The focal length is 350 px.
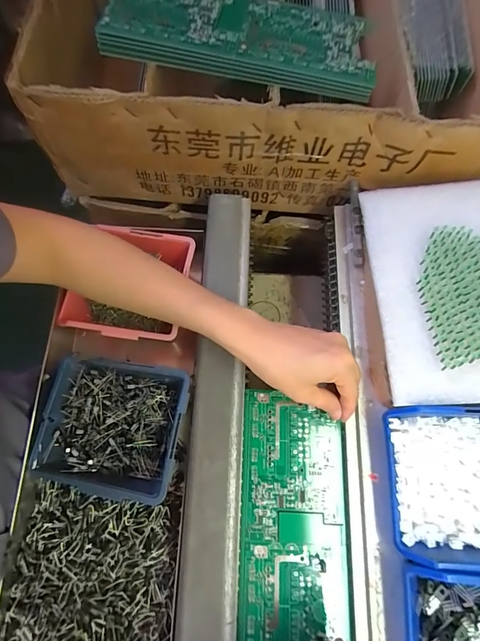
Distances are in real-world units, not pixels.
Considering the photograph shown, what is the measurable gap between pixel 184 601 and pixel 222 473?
0.10 m

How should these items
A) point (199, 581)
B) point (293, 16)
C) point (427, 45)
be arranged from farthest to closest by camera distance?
point (427, 45), point (293, 16), point (199, 581)

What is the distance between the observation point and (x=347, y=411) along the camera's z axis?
323 mm

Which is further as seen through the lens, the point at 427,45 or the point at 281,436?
the point at 427,45

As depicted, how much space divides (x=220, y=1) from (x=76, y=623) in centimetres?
58.1

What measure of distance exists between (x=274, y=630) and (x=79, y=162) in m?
0.50

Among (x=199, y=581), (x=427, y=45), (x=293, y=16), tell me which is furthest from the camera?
(x=427, y=45)

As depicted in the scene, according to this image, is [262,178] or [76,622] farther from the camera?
[262,178]

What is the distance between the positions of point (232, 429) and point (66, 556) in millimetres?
192

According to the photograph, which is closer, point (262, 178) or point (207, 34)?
point (207, 34)

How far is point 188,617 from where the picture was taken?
0.959 ft

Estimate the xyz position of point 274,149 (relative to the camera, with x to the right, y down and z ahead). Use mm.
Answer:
(35, -178, 373)

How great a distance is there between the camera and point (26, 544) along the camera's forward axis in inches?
12.66

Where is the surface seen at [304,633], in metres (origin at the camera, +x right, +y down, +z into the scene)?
(0.053, 0.262, 0.299)

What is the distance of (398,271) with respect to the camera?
34.4cm

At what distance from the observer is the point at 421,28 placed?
1.427 feet

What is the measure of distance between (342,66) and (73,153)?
0.956 feet

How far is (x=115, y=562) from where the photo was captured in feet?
1.09

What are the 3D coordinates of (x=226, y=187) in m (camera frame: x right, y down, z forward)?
(-0.017, -0.160, 0.429)

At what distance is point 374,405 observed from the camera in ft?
1.14

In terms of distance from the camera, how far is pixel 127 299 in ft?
1.02

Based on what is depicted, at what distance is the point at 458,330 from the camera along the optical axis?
1.048 ft

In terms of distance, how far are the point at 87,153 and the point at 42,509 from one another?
37.4 cm
